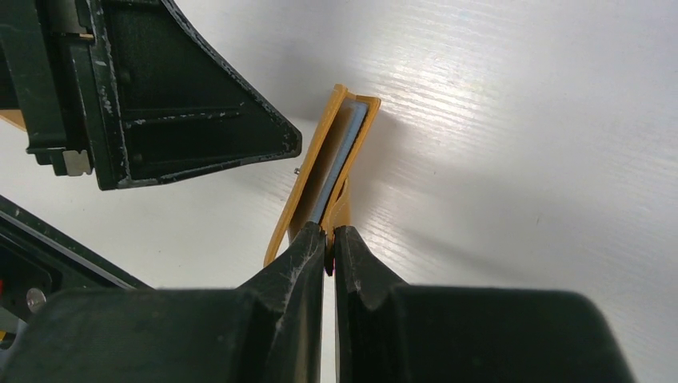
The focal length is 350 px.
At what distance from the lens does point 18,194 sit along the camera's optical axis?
1.191 ft

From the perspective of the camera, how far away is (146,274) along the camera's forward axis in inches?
12.34

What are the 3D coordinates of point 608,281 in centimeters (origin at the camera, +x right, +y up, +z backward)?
(15.8, -5.3, -19.7)

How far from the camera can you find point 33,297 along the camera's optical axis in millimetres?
356

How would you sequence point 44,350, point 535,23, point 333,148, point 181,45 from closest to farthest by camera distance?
point 44,350, point 181,45, point 333,148, point 535,23

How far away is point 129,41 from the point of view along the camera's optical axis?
120 mm

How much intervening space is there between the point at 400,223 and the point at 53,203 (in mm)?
350

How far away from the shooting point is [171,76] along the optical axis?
0.132m

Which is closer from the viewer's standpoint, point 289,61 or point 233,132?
point 233,132

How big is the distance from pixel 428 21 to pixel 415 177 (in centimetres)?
9.9

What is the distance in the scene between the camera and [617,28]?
0.607 feet

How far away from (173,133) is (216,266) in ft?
0.574

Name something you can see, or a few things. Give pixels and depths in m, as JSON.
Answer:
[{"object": "credit card", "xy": [341, 155], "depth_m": 0.168}]

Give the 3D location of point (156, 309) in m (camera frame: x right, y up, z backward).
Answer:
(-0.017, -0.011, -0.032)

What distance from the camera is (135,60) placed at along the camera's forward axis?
12.3cm

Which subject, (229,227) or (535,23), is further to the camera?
(229,227)

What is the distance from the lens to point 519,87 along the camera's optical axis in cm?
20.3

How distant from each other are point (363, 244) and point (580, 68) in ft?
0.570
